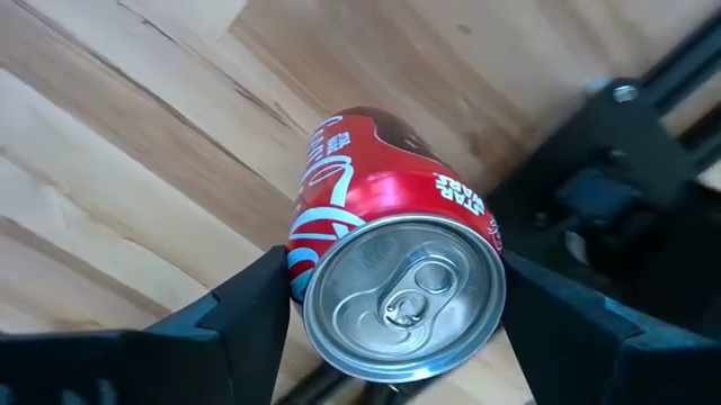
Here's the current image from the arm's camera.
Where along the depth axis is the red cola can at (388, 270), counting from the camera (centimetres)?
9.0
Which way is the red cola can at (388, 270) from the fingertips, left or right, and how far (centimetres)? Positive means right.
-0.6
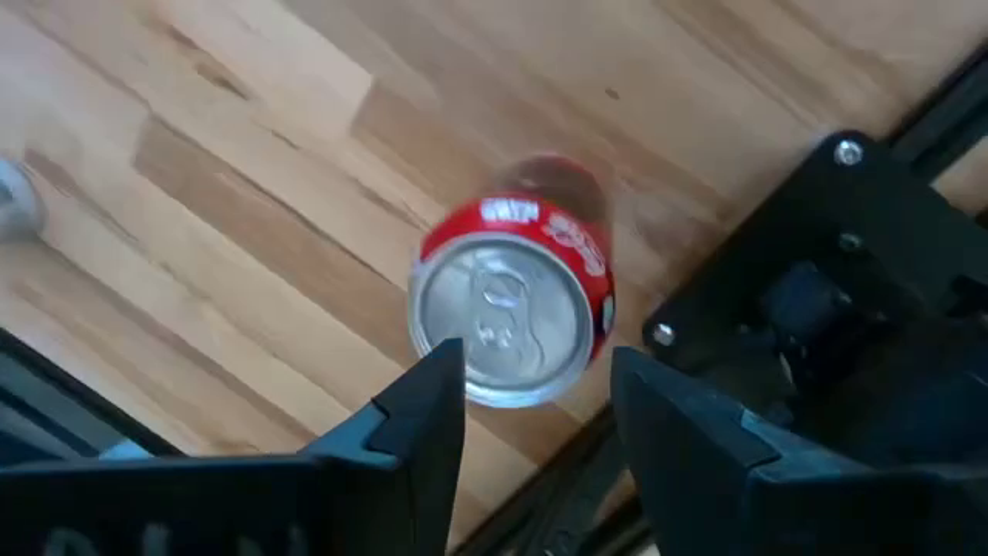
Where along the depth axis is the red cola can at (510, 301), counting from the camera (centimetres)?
13.9
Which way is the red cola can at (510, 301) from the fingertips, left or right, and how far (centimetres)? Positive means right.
-0.9
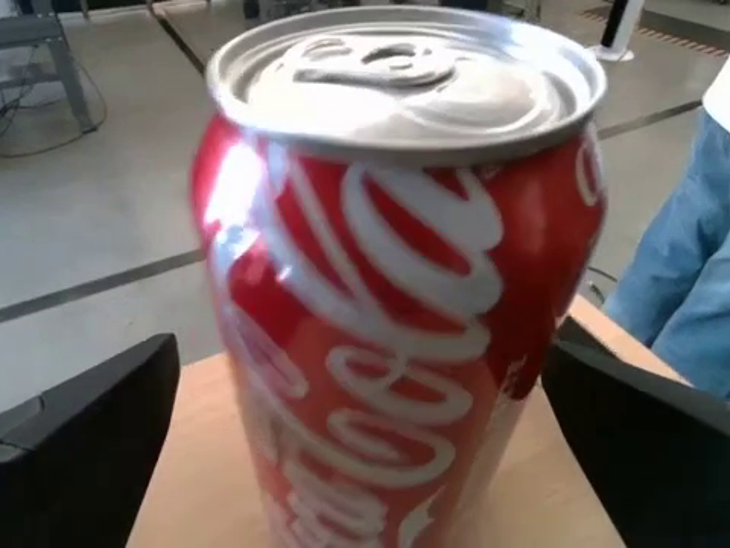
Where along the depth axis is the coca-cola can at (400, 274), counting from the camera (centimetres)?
7.1
